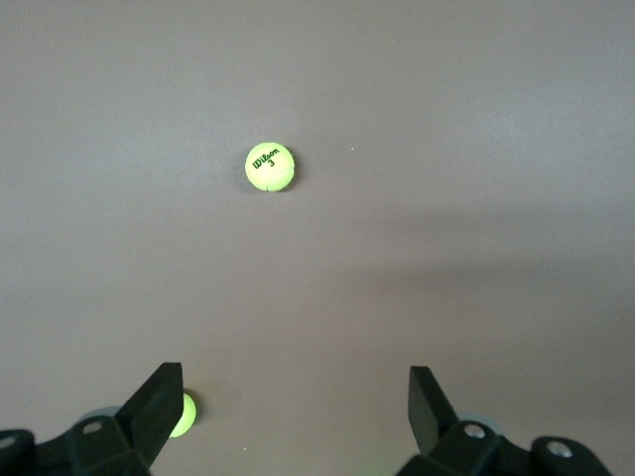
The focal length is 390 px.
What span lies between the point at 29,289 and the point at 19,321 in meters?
0.06

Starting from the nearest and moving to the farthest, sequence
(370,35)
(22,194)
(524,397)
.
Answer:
(370,35), (22,194), (524,397)

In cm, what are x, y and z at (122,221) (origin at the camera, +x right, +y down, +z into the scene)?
(-30.6, -3.2, 59.1)

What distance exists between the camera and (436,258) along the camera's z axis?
1.966 feet

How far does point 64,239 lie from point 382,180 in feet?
1.64

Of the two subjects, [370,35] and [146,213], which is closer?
[370,35]

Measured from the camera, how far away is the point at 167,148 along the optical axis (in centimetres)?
57.3

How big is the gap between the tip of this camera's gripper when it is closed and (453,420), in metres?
0.07

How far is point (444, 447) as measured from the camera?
0.322 ft

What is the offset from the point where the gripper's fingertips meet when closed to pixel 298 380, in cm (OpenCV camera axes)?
(-2.7, 16.6, 46.9)

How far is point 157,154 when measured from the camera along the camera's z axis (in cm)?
57.5

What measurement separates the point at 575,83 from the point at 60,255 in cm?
82.4

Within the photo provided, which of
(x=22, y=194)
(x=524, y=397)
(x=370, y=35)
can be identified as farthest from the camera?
(x=524, y=397)

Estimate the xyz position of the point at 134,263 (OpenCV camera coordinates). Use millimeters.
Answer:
(-293, 33, 602)

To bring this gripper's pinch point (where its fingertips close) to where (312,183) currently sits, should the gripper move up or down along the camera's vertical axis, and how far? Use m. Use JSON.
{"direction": "up", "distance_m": 0.150}

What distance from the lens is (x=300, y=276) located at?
0.60 metres

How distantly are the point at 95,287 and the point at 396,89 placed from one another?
0.56 m

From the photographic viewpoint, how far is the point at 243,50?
55.0 centimetres

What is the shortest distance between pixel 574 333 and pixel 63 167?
845 mm

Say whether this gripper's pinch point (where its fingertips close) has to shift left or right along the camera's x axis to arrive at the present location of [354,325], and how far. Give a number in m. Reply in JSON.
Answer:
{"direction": "right", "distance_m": 0.065}

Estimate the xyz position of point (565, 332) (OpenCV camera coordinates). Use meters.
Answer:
(0.397, 0.147, 0.619)

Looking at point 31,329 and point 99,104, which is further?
point 31,329

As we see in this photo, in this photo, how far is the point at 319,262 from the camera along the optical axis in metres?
0.60

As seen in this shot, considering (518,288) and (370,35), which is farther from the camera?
(518,288)

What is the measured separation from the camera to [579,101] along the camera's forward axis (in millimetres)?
560

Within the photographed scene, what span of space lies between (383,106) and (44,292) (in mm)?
605

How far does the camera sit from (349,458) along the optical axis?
0.66 metres
